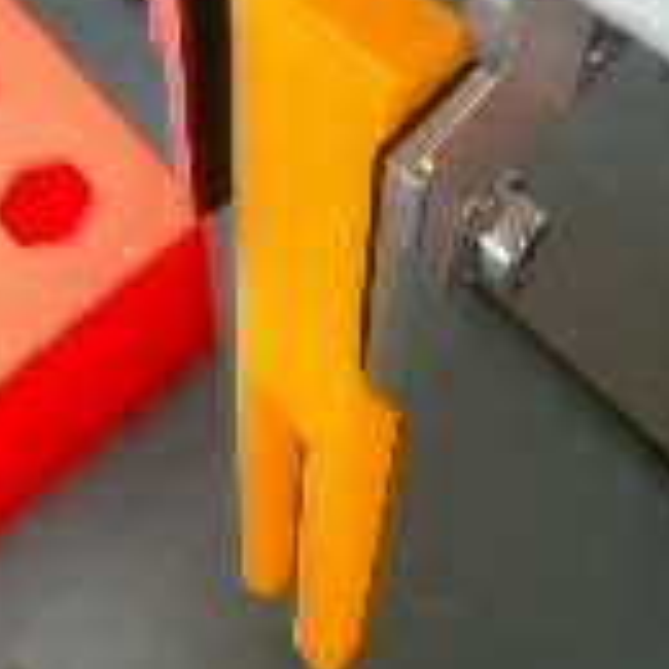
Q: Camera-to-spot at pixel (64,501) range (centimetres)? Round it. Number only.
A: 28
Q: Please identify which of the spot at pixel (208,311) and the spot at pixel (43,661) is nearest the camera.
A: spot at pixel (43,661)
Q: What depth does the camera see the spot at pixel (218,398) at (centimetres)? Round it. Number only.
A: 31
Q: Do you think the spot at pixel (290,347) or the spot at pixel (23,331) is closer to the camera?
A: spot at pixel (290,347)
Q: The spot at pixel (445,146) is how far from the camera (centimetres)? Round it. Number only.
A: 10
